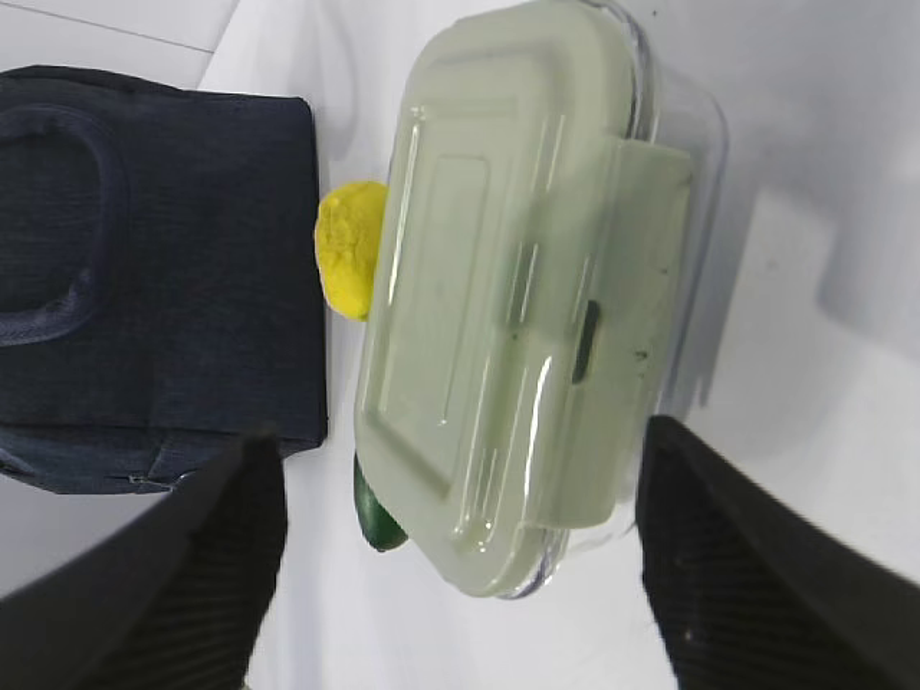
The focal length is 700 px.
Input: Alignment to the lunch box at (518, 288), two components please: lateral and vertical. (Unit: meters) Use signs: + is right and up.
Output: [+0.014, +0.016]
Input: Relative to my fingertips, how far to the side is the lemon at (348, 249) in meters? Use signs: + is right.
Output: -0.043
Input: Compared with the jaws, is the bag at (160, 259) on the left or the right?
Output: left
Input: The bag at (160, 259) is how far from the camera in meters?
Output: 0.369
Input: Along the line the hand is pointing, how far ahead of the fingertips does the lemon at (348, 249) lie in meters?
Output: 0.189
